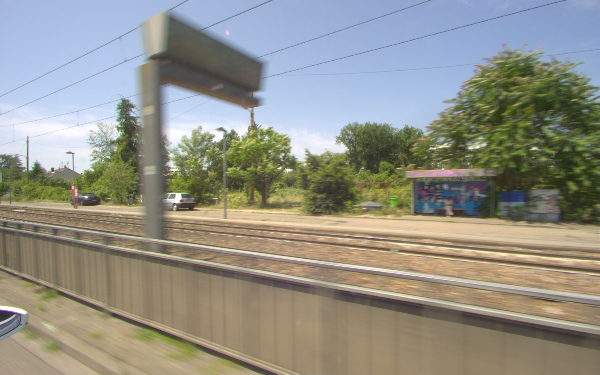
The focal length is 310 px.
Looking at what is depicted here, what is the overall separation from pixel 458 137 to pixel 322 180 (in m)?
7.84

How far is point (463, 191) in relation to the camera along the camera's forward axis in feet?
54.6

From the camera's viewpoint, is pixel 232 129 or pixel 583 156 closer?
pixel 583 156

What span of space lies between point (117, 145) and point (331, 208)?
53.1m

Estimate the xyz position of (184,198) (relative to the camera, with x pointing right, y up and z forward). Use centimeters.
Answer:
(-922, -40, 2434)

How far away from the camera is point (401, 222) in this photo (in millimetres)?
15591

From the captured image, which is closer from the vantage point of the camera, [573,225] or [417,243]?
[417,243]

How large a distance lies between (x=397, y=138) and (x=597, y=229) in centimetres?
5331

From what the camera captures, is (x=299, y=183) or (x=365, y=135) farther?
(x=365, y=135)

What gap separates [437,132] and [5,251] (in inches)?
703

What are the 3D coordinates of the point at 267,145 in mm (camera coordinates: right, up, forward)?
(-2515, 3468, 23146)

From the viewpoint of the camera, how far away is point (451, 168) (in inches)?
663

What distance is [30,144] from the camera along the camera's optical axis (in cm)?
5761

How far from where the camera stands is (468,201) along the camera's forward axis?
1654 centimetres

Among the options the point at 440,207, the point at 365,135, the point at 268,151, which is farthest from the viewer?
the point at 365,135

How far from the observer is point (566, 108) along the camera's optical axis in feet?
49.0

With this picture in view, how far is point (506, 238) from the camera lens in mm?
9468

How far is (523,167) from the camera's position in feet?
45.2

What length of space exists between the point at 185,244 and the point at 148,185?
21.4 ft

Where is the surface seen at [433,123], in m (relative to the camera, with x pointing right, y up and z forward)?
(7.46, 3.73, 17.19)

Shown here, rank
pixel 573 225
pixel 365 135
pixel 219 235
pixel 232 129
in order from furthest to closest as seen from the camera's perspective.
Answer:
pixel 232 129 → pixel 365 135 → pixel 573 225 → pixel 219 235

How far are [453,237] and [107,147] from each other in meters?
66.8

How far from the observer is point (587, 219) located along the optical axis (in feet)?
44.6
